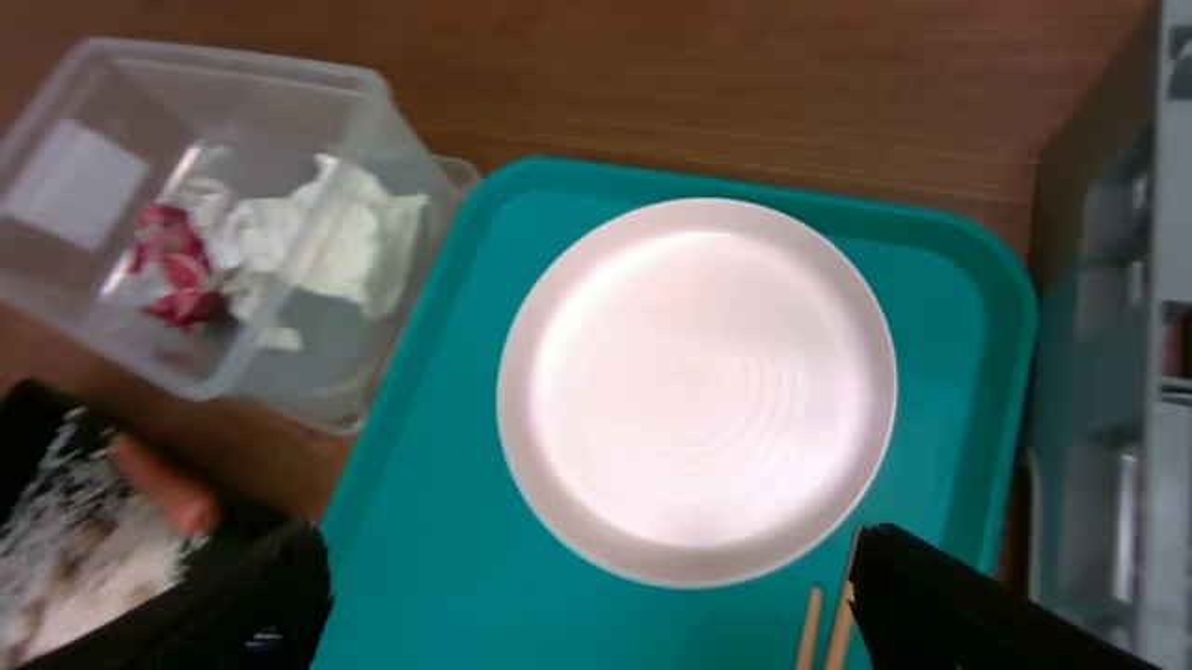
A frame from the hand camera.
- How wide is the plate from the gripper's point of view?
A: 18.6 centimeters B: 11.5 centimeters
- A: 18.6 centimeters
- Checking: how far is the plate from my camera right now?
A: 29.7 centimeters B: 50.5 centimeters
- A: 29.7 centimeters
